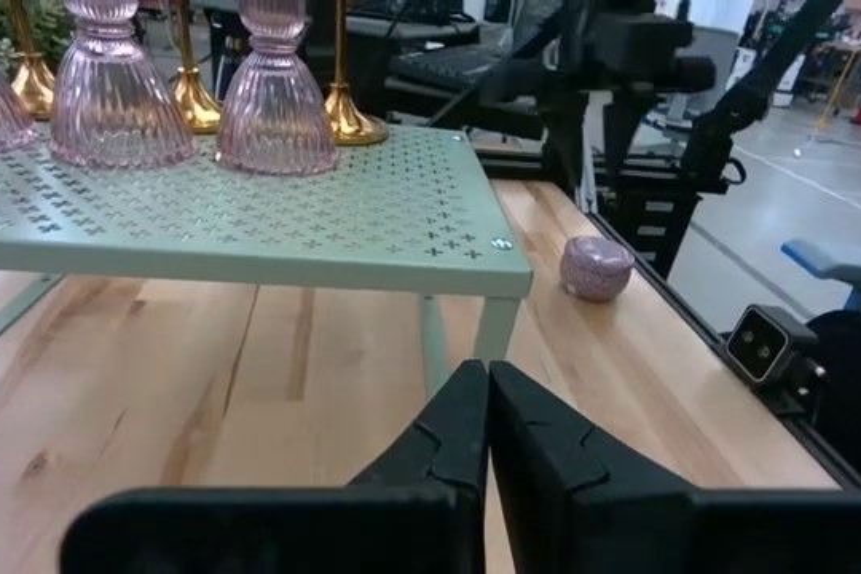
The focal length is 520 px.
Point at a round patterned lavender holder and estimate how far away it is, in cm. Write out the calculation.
Position in the image: (598, 262)
Edge pixels: (561, 259), (629, 278)
Size in the image = √((629 − 561)² + (278 − 259)²) = 71 px
True size ≈ 6.0 cm
Depth = focal length × true size / size in the image = 520 × 6.0 / 71 = 43.9 cm
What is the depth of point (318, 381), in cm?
33.5
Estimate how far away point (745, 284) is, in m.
2.168
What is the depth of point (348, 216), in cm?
23.3
